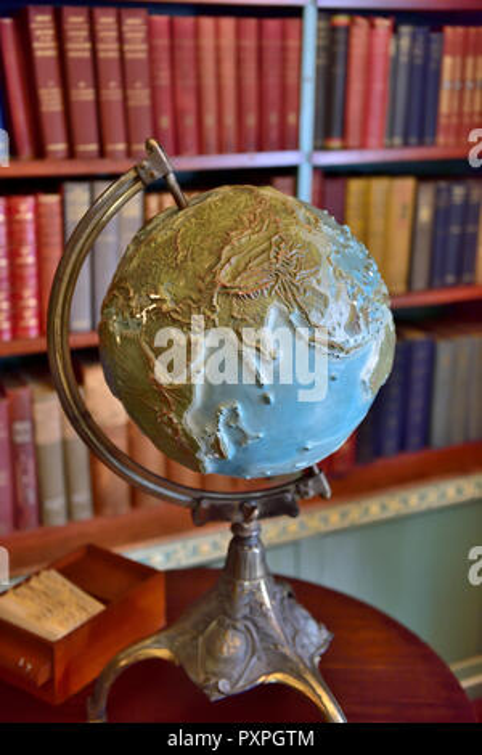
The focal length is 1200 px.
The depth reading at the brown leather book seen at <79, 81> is 1.7 m.
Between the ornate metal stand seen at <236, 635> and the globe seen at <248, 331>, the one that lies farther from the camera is the ornate metal stand.
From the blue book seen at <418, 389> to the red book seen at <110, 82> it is 0.8 m.
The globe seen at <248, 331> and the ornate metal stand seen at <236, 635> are 0.4 m apart.
